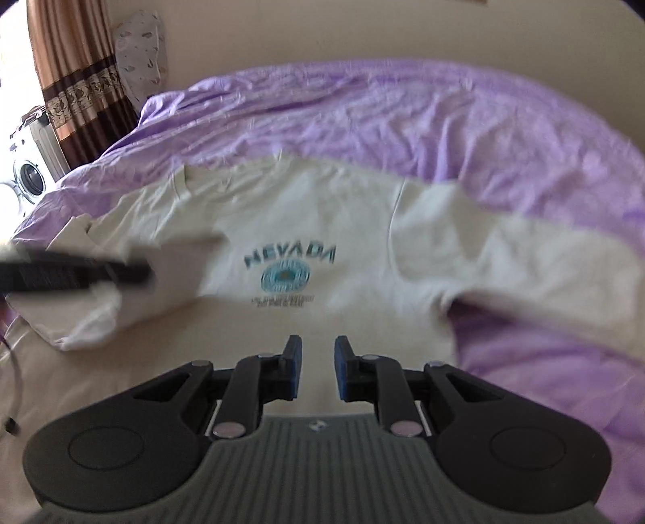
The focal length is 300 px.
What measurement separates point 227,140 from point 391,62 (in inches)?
27.50

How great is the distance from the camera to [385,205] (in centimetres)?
34.0

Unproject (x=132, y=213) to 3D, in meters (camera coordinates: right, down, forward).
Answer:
(-0.279, -0.087, 0.388)

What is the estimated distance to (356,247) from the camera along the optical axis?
309 mm

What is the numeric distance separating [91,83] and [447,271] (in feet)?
6.219

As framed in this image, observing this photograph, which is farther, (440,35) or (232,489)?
(440,35)

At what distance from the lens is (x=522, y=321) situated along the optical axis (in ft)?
0.659

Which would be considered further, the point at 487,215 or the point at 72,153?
the point at 72,153

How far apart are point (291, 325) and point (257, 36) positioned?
5.931ft

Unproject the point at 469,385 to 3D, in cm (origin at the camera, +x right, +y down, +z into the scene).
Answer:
(4.3, 3.3, 7.4)

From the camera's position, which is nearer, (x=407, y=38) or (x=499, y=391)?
(x=499, y=391)

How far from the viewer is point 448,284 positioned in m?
0.222

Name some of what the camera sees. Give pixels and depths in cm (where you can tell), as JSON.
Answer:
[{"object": "brown curtain", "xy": [77, 73]}, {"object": "cream T-shirt", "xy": [343, 210], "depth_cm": 34.5}, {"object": "purple bedsheet", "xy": [464, 121], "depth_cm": 47.2}, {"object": "washing machine", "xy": [28, 169]}]

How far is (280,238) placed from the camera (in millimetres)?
329

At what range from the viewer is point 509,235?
0.901 feet

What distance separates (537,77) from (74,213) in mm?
2186

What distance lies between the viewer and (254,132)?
0.509 metres

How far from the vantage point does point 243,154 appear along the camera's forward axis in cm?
45.7
